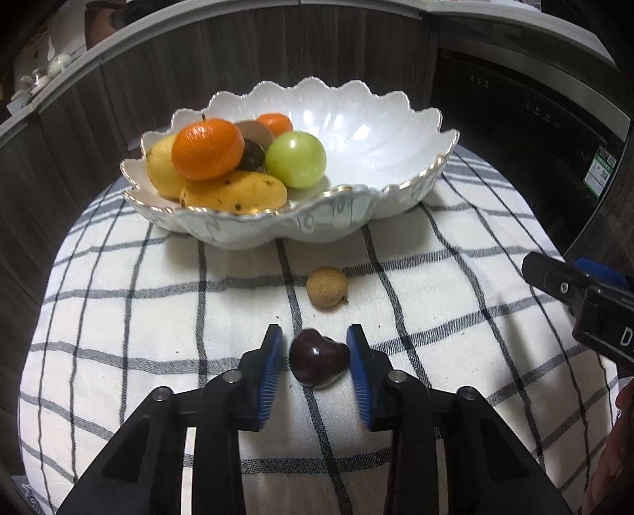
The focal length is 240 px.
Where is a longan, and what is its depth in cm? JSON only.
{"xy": [327, 291], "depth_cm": 12.9}
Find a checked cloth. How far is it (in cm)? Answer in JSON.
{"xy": [119, 317], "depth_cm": 13.2}
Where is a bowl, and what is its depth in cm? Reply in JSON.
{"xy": [396, 198], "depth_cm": 11.9}
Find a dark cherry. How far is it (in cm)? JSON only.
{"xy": [319, 363], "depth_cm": 10.2}
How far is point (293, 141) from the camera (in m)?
0.163
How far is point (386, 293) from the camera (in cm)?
14.6
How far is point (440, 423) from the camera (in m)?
0.060
